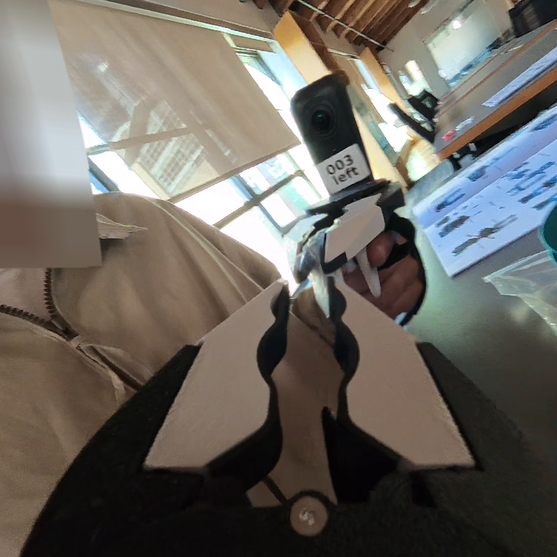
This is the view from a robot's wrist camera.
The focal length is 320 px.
<question>Could you estimate how far pixel (x=244, y=163) is from the camera in inches? Reply in plain English.</question>
<answer>The camera is 112.2 in from pixel (x=244, y=163).</answer>
<question>Between pixel (x=110, y=381) and pixel (x=144, y=253), how far is it in inches? Reply in plain English.</question>
<answer>It's about 5.9 in.</answer>
<question>190 in: is pixel (x=171, y=44) farther than that from the camera?</question>
<answer>No</answer>
<question>Looking at this photo, what's the depth of pixel (x=398, y=119) in inches? Reply in plain English.</question>
<answer>It's about 58.6 in away.</answer>
<question>hey which is further back, pixel (x=110, y=381) or pixel (x=144, y=253)
Reply in plain English.</question>
<answer>Farther: pixel (x=144, y=253)</answer>
